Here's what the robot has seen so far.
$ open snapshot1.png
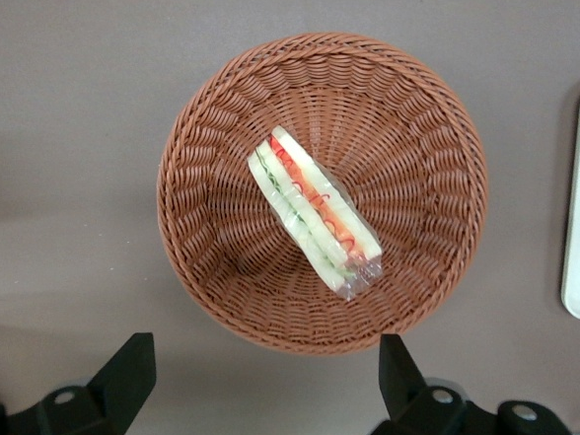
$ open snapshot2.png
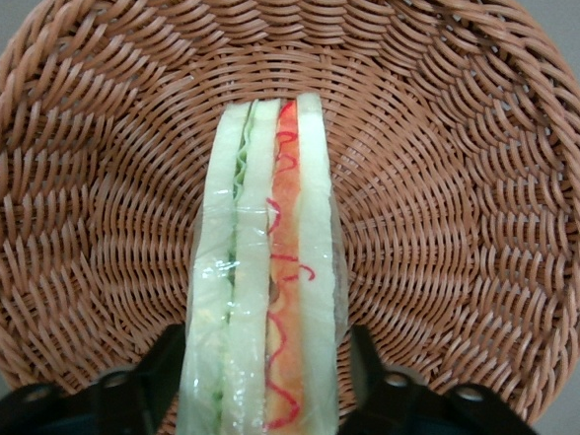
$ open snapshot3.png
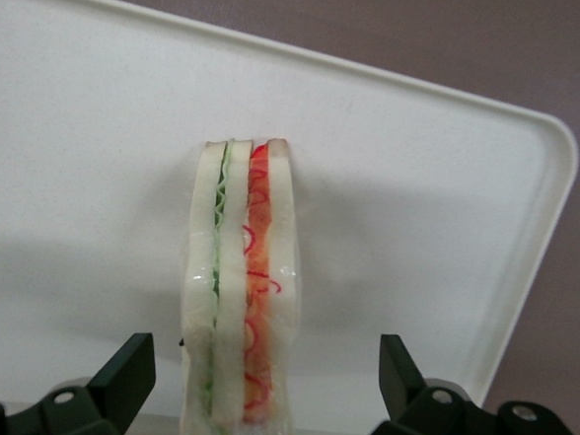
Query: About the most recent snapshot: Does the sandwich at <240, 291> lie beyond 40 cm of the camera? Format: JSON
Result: {"result": false}
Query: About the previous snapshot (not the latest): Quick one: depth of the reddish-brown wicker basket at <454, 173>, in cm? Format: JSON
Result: {"result_cm": 20}
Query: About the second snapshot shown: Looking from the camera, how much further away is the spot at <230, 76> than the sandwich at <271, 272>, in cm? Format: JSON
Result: {"result_cm": 6}
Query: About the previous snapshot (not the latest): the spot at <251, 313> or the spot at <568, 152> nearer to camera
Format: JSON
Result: {"result": "spot at <251, 313>"}
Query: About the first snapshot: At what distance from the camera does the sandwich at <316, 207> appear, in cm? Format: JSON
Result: {"result_cm": 29}
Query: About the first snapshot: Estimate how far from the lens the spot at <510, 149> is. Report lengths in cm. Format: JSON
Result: {"result_cm": 38}
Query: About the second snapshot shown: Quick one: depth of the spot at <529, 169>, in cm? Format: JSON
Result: {"result_cm": 17}
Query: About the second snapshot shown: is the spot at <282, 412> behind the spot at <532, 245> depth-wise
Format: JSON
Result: {"result": false}
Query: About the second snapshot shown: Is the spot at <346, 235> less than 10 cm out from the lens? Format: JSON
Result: {"result": false}
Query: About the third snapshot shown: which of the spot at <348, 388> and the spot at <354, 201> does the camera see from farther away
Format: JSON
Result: {"result": "spot at <348, 388>"}
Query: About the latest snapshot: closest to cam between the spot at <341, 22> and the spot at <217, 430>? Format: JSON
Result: {"result": "spot at <217, 430>"}
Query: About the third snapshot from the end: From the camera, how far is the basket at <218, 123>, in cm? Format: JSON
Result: {"result_cm": 34}
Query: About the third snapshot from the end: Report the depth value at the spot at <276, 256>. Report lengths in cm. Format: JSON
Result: {"result_cm": 39}
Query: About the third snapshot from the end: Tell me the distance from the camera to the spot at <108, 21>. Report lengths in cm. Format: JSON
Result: {"result_cm": 35}
